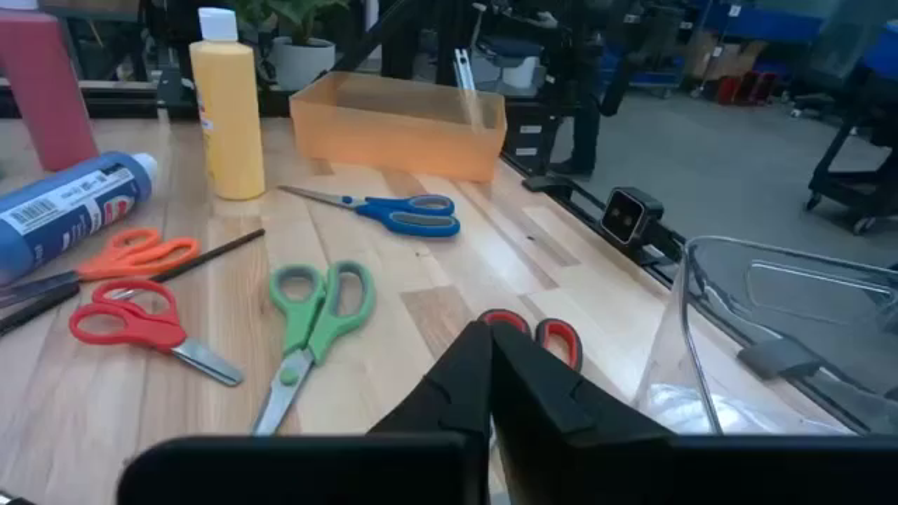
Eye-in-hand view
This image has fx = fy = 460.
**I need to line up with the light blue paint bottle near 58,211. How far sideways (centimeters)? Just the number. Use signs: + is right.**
-29.0

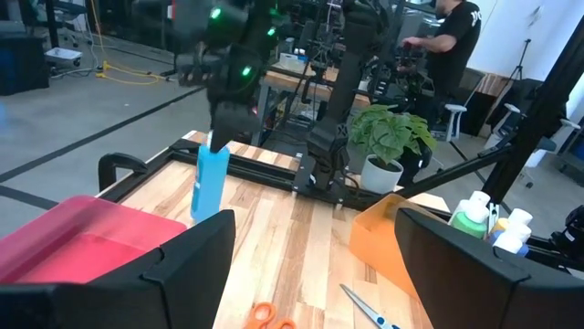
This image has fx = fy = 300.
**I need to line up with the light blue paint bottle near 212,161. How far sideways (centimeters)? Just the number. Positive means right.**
-14.4

